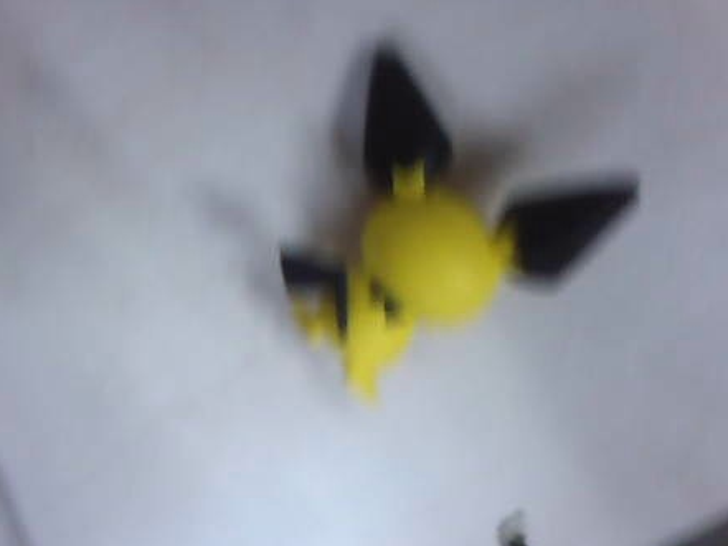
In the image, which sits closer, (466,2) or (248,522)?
(466,2)

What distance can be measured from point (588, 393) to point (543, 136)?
0.235ft

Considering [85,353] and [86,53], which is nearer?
[86,53]

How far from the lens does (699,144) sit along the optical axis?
0.19 meters

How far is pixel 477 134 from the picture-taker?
0.19 meters

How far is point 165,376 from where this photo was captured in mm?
206

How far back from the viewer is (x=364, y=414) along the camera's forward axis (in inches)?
8.25

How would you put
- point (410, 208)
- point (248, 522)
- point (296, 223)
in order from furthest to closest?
point (248, 522)
point (296, 223)
point (410, 208)

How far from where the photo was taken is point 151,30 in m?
0.18

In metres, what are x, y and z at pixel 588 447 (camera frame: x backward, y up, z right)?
(-0.213, -0.049, 0.062)

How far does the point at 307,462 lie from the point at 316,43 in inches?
4.52

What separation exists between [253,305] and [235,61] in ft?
0.21

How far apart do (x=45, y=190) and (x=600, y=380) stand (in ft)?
0.51

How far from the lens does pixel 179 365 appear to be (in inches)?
8.06

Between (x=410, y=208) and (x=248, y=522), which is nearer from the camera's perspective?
(x=410, y=208)

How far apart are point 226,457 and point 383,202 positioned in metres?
0.09

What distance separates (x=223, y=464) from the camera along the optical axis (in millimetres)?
214

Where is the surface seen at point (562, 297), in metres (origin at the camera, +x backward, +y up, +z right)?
(-0.200, -0.007, 0.052)

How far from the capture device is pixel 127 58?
18.1cm

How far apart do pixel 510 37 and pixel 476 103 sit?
0.055 ft

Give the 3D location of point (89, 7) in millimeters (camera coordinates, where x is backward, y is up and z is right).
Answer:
(-177, 64, -66)

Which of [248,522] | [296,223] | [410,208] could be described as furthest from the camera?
[248,522]

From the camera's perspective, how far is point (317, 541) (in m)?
0.22
